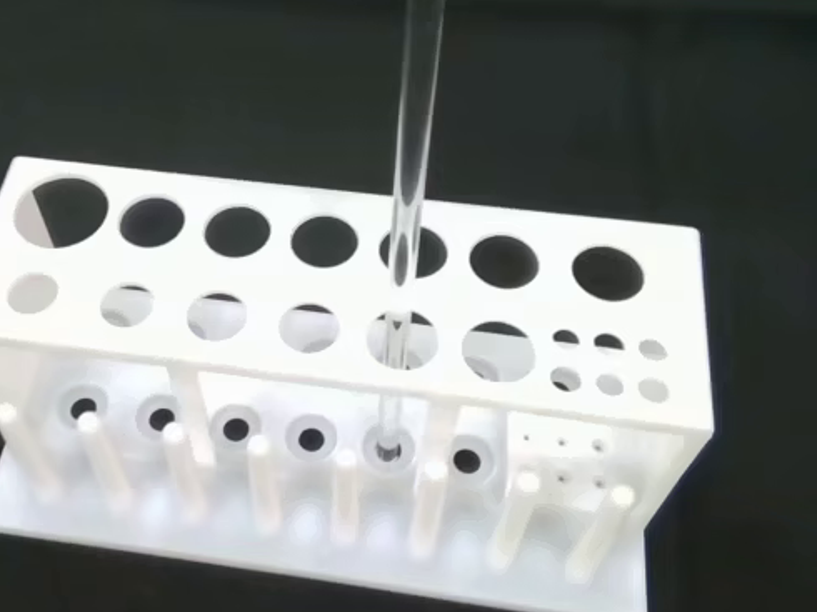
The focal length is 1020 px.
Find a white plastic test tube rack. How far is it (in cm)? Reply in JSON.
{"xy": [180, 381], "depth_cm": 31.5}
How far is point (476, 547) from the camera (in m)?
0.351
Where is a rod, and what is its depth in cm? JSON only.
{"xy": [407, 189], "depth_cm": 26.0}
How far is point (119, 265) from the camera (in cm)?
32.3
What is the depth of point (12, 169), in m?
0.349
